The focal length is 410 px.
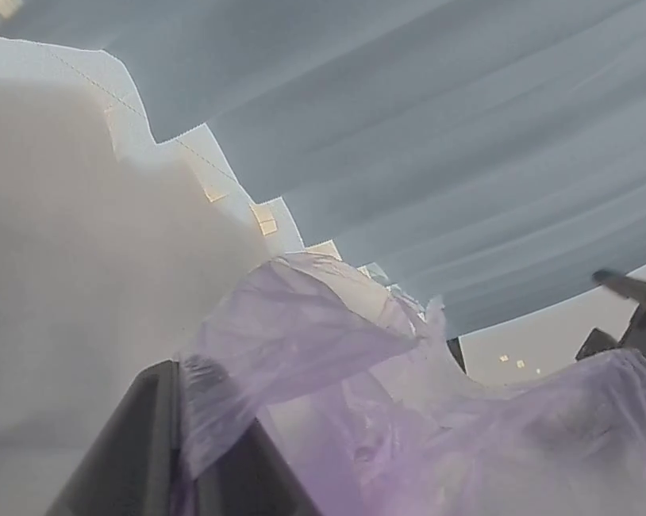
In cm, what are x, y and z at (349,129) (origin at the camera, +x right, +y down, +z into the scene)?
(4.1, -16.9, 55.3)

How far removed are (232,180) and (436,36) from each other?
1.224 ft

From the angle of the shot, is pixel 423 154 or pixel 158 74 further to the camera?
pixel 423 154

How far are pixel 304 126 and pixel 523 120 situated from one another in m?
0.35

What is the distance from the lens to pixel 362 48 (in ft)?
1.60

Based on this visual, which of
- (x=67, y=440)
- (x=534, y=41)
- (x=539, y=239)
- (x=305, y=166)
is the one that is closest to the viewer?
(x=67, y=440)

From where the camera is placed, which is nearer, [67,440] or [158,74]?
[67,440]

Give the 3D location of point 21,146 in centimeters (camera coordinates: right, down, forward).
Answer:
(-26.8, -9.3, 29.4)

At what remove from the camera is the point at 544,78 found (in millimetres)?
504

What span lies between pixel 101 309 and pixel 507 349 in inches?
78.34

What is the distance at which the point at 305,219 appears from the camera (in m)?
0.75

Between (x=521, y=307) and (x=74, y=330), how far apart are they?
176.5 centimetres

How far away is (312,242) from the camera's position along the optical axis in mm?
779

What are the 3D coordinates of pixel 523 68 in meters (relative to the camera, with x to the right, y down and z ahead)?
(0.266, -0.217, 0.488)

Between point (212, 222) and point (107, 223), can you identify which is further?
point (212, 222)

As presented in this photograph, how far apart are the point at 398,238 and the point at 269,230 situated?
310mm

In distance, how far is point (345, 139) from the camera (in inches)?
22.03

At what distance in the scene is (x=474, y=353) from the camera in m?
2.05

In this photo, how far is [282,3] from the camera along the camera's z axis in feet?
1.18

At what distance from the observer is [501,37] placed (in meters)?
0.47

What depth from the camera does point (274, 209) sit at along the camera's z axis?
75.9 centimetres

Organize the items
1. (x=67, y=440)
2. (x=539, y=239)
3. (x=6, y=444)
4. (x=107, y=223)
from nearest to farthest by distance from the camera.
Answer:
(x=6, y=444) < (x=67, y=440) < (x=107, y=223) < (x=539, y=239)

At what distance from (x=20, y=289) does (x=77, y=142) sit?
17.6 centimetres
